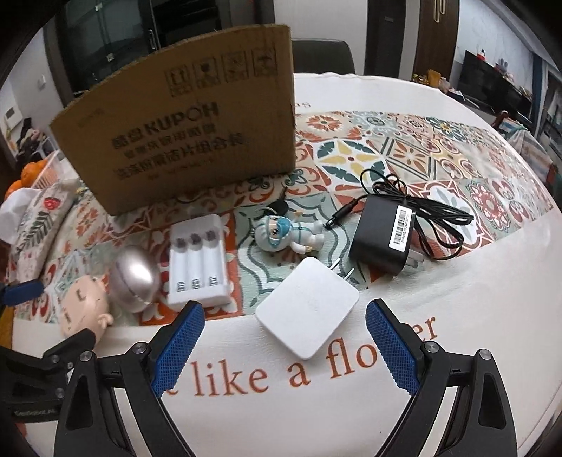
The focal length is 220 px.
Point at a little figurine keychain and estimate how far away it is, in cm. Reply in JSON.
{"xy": [285, 233], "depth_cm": 15.0}
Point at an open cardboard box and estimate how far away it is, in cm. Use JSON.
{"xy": [183, 137], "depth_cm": 15.3}
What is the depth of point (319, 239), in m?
0.157
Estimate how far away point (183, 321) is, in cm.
8.8
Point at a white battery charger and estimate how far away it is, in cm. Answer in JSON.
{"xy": [197, 262], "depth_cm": 15.7}
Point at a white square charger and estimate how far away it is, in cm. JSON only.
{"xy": [307, 311], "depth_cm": 11.9}
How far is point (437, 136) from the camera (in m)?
0.271
